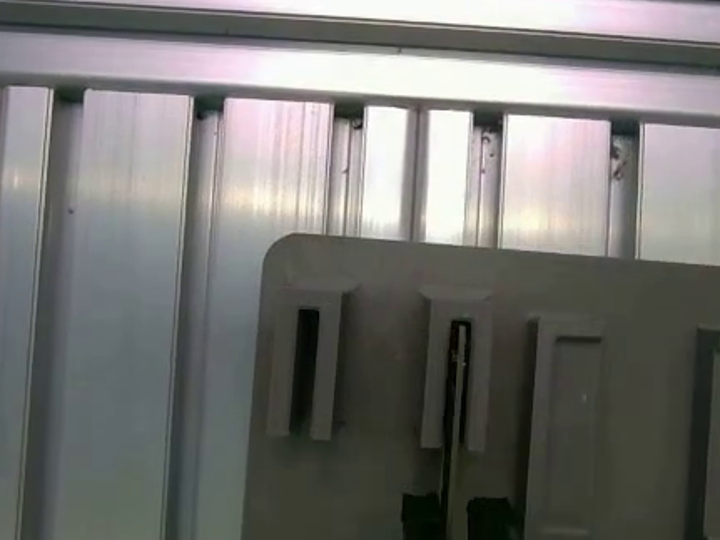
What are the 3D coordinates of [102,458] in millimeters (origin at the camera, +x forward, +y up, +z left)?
(188, -52, 71)

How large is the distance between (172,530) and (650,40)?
194 millimetres

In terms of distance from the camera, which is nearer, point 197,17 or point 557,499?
point 557,499

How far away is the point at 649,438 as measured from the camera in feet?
0.57

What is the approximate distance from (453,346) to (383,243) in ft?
0.11

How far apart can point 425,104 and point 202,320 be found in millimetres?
88

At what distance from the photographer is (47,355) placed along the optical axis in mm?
191

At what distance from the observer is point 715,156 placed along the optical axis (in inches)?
7.23

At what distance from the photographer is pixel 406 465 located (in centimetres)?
17.7

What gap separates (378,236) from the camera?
0.19 metres

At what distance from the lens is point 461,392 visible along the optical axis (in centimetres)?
16.5

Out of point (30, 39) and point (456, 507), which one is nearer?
point (456, 507)

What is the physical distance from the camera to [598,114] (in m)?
0.19

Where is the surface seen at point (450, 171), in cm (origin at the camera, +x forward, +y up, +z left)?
(18.7, 2.8, -2.6)

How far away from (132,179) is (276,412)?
8.1 cm

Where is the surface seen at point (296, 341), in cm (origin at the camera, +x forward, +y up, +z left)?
(15.9, -1.7, 1.5)

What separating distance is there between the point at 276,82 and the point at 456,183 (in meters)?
0.06

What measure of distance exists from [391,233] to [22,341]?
0.11 m

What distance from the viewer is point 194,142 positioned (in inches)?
7.62

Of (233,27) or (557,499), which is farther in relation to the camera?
(233,27)

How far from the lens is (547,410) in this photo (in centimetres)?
16.5
